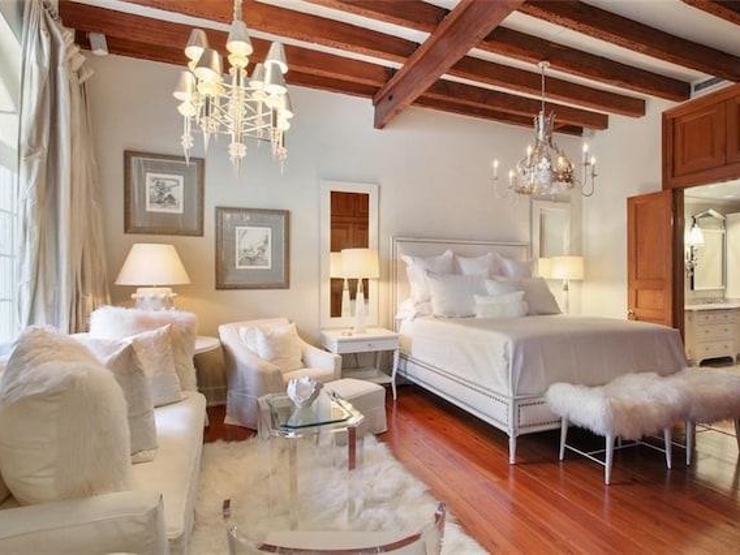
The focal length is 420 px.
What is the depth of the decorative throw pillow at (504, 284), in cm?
394.7
